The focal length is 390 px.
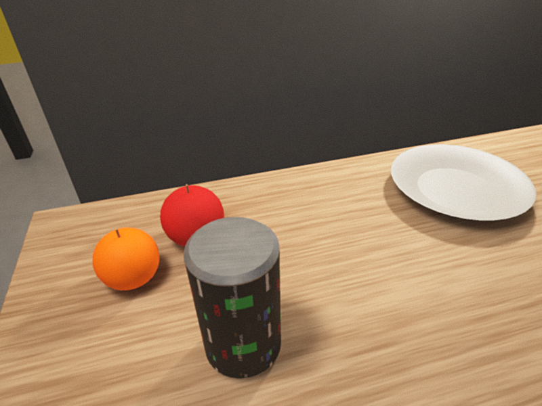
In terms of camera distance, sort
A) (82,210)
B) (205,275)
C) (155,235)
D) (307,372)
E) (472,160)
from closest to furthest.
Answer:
(205,275) → (307,372) → (155,235) → (82,210) → (472,160)

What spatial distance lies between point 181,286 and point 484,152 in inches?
17.55

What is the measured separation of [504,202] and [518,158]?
0.460ft

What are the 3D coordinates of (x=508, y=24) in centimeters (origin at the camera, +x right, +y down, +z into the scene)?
(47.6, -35.9, 78.1)

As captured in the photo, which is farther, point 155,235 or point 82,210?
point 82,210

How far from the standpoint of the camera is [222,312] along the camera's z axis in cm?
26.1

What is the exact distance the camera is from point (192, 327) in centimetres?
35.7

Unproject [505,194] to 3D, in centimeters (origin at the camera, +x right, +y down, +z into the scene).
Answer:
(29.5, -1.1, 49.1)

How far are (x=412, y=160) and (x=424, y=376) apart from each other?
12.42 inches

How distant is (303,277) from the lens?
0.401 metres

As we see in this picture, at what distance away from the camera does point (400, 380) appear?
31.3 centimetres

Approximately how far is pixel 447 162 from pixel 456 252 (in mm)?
176

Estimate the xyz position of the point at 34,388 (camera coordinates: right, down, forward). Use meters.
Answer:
(-0.192, 0.150, 0.315)

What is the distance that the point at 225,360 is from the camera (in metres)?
0.299

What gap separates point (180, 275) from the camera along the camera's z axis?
1.336 feet

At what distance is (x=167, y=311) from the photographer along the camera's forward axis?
37.2 cm

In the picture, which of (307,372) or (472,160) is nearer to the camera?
(307,372)

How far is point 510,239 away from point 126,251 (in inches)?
16.17

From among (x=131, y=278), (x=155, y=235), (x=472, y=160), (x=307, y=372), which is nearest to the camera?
(x=307, y=372)

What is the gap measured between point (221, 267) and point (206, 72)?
511 mm

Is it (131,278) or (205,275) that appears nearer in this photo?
(205,275)

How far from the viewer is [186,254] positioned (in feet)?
0.862

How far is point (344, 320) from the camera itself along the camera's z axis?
35.9cm
